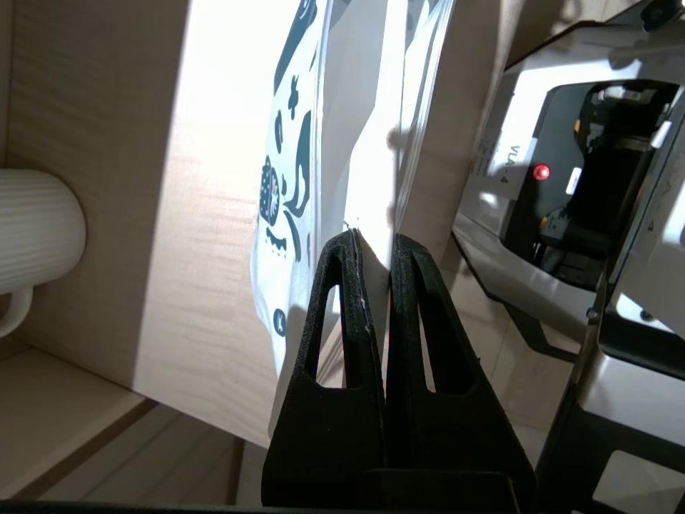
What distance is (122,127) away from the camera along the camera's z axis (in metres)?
0.342

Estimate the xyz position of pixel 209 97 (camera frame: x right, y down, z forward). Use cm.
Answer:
(-9.3, -11.1, 32.2)

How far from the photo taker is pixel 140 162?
34.4 cm

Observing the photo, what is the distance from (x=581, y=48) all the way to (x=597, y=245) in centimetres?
30.4

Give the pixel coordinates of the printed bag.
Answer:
[294,164]

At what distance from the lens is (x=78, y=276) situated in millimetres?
373

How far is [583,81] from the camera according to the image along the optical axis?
0.715m

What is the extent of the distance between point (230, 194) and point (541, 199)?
59.4 cm

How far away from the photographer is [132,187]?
0.349 metres

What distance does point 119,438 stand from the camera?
1.108 ft

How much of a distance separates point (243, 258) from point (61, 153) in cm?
17.1

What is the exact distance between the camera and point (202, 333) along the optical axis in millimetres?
354

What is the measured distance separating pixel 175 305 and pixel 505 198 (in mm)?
592

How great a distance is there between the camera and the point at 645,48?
2.243 ft

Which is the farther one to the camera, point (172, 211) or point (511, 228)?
point (511, 228)

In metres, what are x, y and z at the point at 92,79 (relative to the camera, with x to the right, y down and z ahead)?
(-0.186, -0.132, 0.341)

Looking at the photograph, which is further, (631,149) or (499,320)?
(499,320)

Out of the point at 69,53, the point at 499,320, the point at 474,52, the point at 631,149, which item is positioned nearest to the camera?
the point at 474,52
